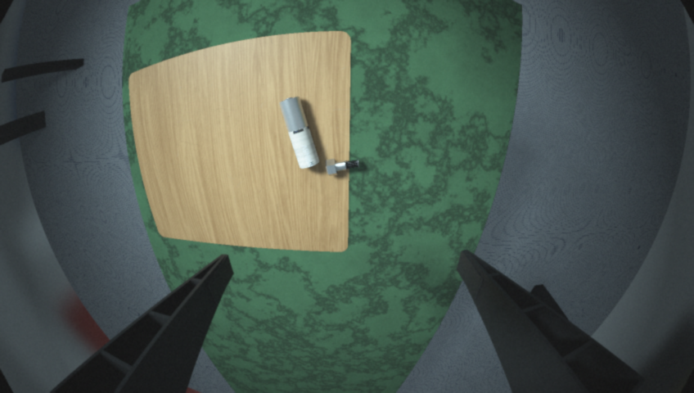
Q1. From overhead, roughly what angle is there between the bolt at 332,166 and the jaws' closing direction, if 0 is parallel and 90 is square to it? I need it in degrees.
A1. 10°.

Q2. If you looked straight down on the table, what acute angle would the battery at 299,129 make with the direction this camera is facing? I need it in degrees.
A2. 18°.

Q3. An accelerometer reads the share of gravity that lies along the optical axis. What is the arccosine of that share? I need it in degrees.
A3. 24°.

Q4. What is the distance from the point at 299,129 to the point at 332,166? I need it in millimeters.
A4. 50 mm.

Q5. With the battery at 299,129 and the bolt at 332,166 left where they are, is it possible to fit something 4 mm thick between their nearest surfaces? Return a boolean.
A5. True

